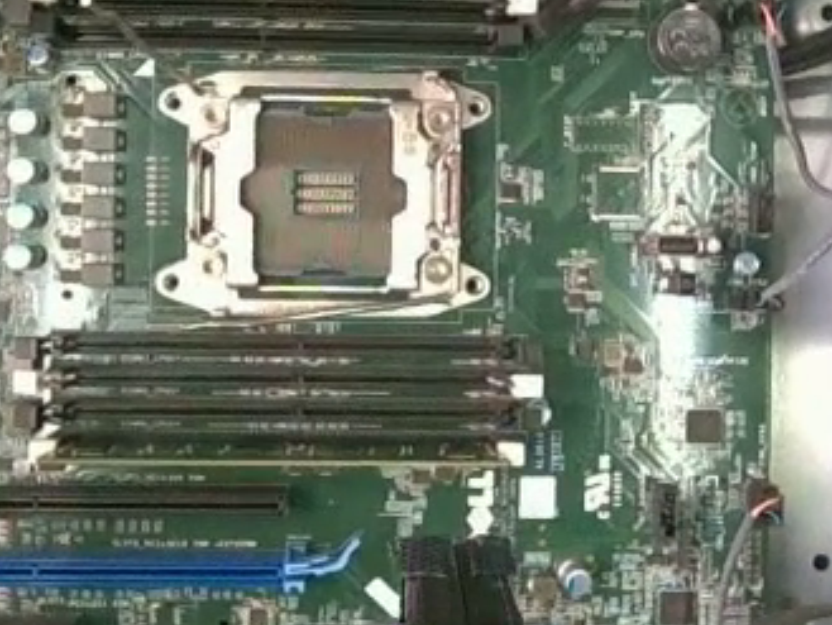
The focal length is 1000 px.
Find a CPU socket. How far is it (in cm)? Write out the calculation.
Position in the image: (327, 175)
Edges: (188, 193), (458, 193)
Size in pixels = 458 − 188 = 270 px
Real size ≈ 8.4 cm
Distance from the camera = focal length × real size ÷ size in pixels = 1000 × 8.4 ÷ 270 = 31.1 cm
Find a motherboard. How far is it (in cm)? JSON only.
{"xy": [287, 259], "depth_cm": 30.9}
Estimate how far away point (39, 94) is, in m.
0.308
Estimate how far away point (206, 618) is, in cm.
31.1
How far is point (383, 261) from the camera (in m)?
0.310
